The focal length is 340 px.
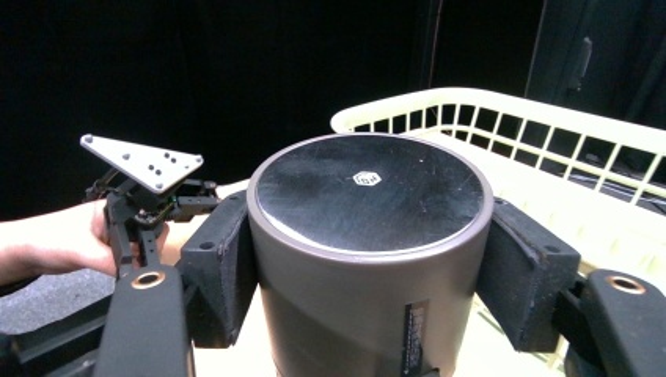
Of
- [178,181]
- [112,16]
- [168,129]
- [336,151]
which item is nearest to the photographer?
[336,151]

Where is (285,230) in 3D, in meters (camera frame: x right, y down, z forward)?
(-0.010, 0.009, 0.072)

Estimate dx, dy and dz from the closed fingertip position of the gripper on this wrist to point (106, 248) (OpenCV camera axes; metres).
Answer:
(-0.219, 0.050, 0.203)

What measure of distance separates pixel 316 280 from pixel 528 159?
1.62 meters

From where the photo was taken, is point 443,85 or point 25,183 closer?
point 25,183

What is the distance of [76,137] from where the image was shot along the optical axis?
1.07 m

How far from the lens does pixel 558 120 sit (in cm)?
35.4

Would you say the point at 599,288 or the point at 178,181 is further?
the point at 178,181

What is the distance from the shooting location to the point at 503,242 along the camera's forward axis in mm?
82

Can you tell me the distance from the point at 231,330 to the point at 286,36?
1313 mm

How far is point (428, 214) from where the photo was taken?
76mm

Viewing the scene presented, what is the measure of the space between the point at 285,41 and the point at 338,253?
4.321ft

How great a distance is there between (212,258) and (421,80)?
156.9 cm

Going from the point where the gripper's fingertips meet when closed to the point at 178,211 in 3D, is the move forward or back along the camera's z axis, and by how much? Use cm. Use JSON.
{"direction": "forward", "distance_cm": 22.4}

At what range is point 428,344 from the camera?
0.08m

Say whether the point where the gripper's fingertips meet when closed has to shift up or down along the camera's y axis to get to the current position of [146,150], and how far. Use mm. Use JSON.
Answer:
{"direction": "up", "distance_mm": 40}

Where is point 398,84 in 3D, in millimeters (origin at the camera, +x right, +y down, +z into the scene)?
(299, -473, 1550)

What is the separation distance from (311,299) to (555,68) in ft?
5.08

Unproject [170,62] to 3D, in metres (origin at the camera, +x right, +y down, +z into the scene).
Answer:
(-0.528, -0.412, 1.108)

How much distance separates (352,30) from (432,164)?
4.576 feet

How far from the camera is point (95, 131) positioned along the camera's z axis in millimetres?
1085

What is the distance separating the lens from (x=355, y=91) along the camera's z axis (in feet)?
4.83

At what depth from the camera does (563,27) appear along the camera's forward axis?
1212 mm

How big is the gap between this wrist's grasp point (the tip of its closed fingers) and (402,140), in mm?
28

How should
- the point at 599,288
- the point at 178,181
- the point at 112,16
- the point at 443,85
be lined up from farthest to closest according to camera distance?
1. the point at 443,85
2. the point at 112,16
3. the point at 178,181
4. the point at 599,288

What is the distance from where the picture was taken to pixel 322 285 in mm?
69

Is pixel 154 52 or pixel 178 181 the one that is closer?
pixel 178 181
